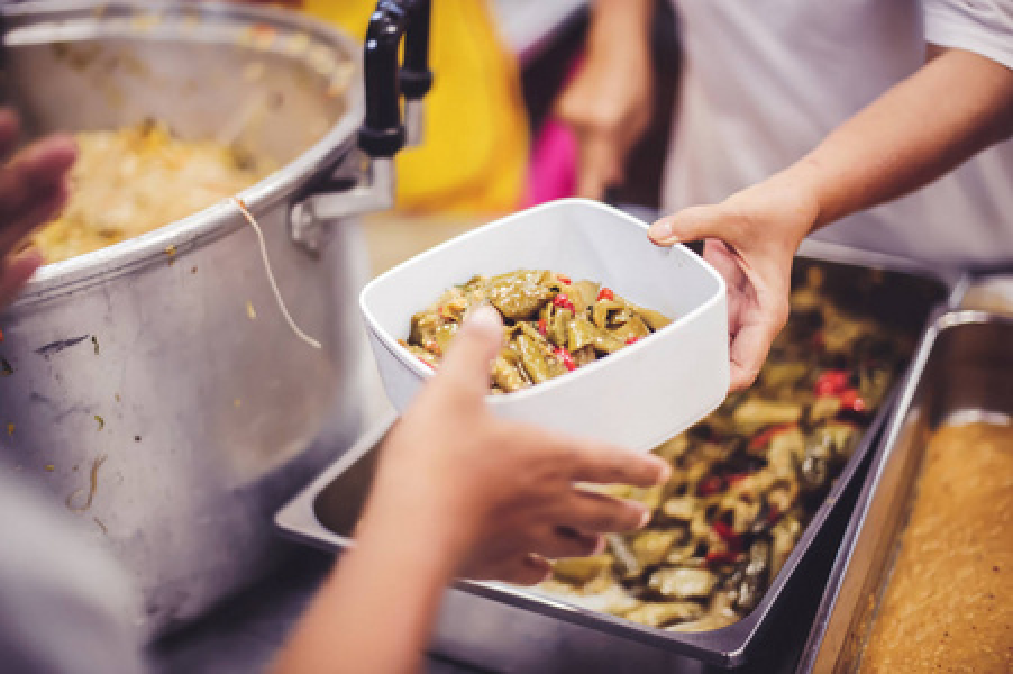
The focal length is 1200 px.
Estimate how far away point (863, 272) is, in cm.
94.2
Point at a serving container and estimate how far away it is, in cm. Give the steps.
Pixel: (607, 636)
Edge pixels: (439, 630), (944, 293)
Size in the image = √((944 − 439)² + (630 − 293)²) = 607 px
Real size ≈ 35.9 cm
Depth = focal length × real size / size in the image = 1200 × 35.9 / 607 = 71.0 cm
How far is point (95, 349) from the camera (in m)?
0.659
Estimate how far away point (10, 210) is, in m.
0.585
